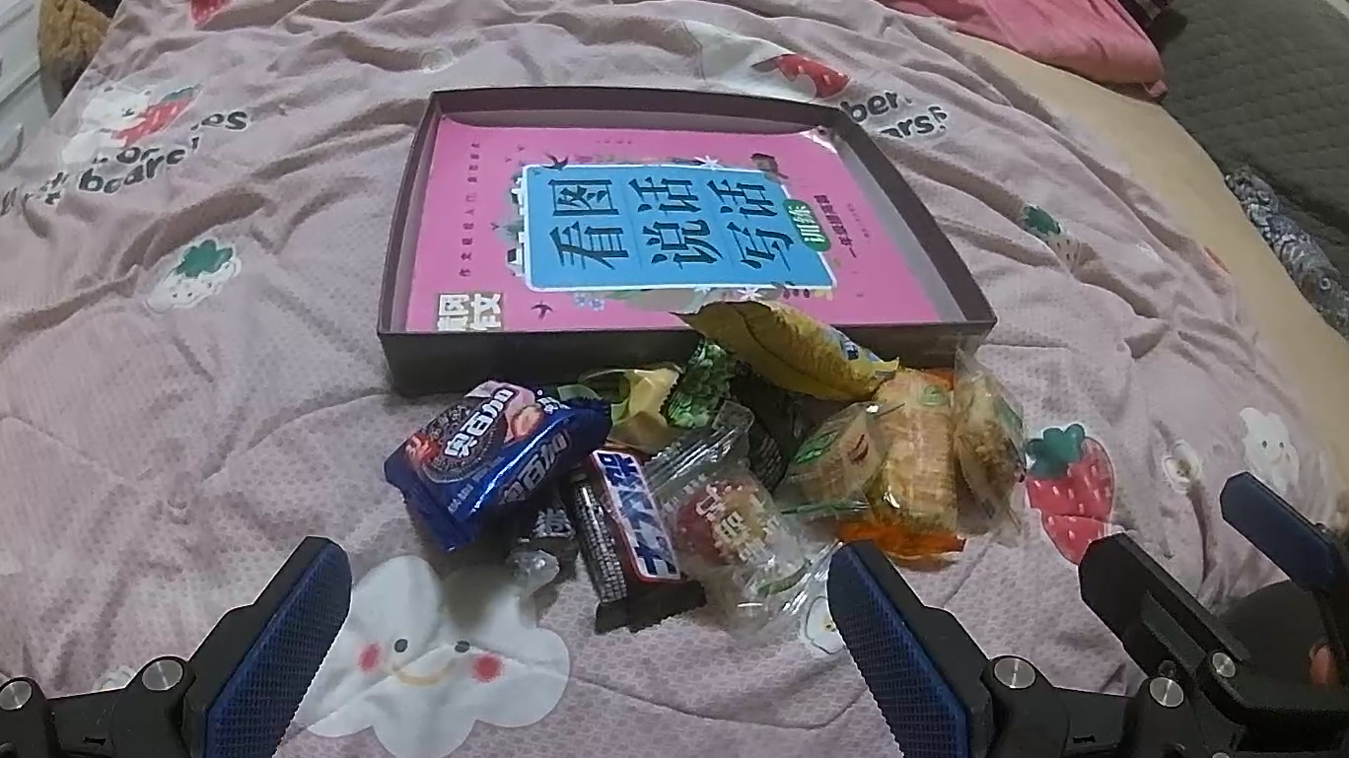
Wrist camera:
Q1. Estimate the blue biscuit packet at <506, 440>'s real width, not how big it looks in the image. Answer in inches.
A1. 2.6 inches

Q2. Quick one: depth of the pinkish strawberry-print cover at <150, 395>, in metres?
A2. 0.233 metres

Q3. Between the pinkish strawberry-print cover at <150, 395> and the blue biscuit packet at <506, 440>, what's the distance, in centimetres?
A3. 18.5 centimetres

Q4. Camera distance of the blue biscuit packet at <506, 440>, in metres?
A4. 0.202 metres

